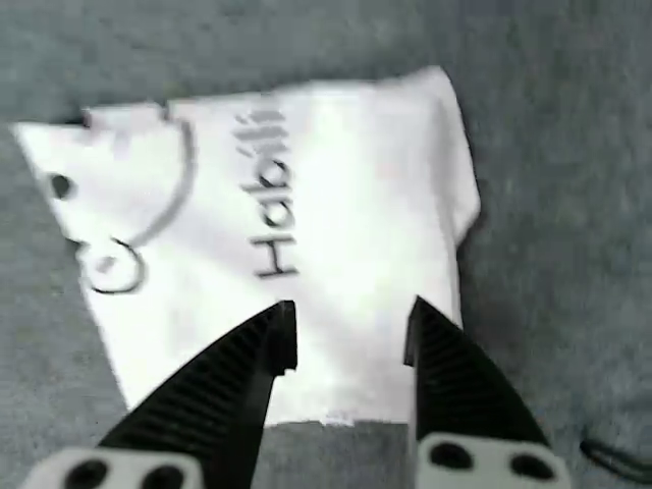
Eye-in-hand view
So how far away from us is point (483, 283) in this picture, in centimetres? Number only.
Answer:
22.7
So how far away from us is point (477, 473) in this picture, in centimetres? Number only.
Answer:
7.1
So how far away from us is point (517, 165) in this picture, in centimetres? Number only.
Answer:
21.1
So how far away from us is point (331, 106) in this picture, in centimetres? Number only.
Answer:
19.9
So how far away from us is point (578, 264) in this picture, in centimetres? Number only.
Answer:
22.5
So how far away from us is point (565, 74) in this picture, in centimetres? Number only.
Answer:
20.2
